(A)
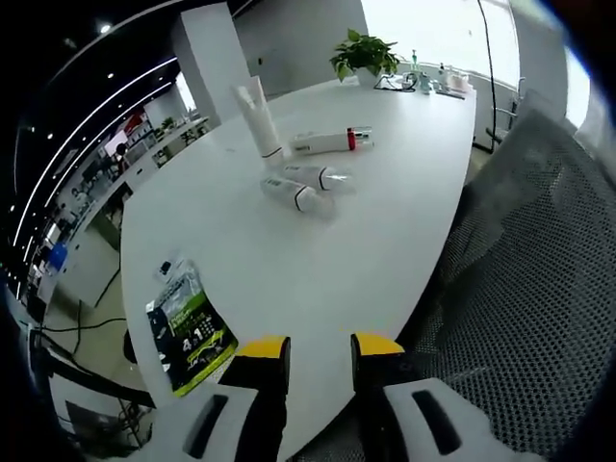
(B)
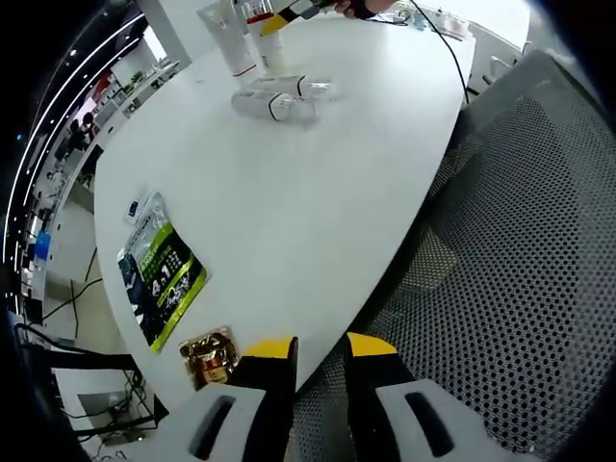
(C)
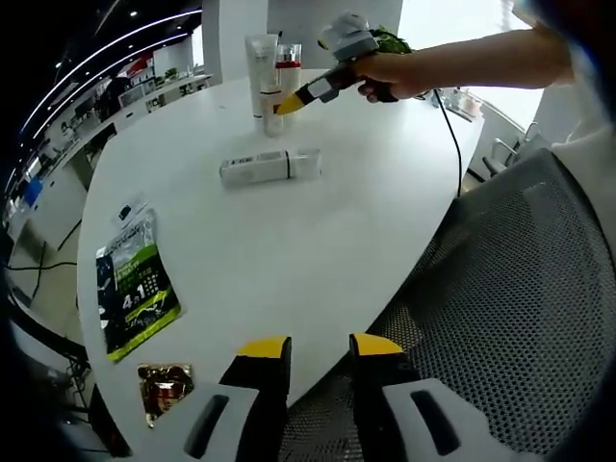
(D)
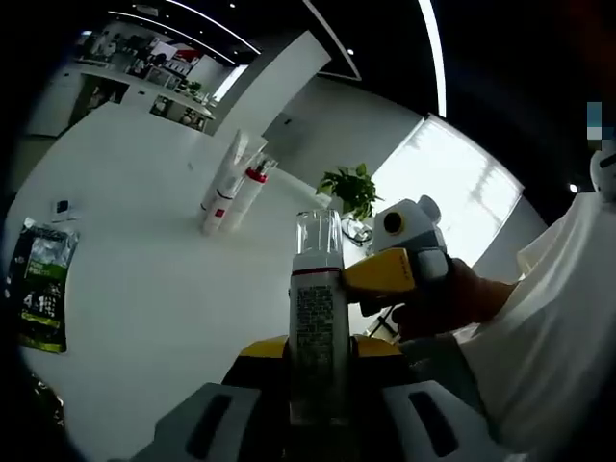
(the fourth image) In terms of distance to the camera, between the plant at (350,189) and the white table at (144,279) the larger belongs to the plant.
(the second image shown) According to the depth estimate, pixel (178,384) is twelve centimetres from the camera.
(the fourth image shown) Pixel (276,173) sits one hundred twenty-two centimetres from the camera.
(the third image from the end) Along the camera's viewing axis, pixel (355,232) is fourteen centimetres out.
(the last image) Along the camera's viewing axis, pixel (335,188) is one hundred twenty-one centimetres out.
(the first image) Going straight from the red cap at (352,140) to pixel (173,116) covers five hundred seventy-four centimetres.
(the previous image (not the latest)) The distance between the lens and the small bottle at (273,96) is twenty-five centimetres.
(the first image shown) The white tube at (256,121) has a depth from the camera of twenty-nine centimetres.
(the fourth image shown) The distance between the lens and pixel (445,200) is two hundred twenty-seven centimetres.
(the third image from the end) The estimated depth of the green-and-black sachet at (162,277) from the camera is sixteen centimetres.
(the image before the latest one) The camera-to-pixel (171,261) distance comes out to sixteen centimetres.
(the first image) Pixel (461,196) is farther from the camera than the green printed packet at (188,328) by five centimetres.
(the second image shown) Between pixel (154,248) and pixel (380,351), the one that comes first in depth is pixel (380,351).
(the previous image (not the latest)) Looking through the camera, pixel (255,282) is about sixteen centimetres away.
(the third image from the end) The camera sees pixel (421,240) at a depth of thirteen centimetres.
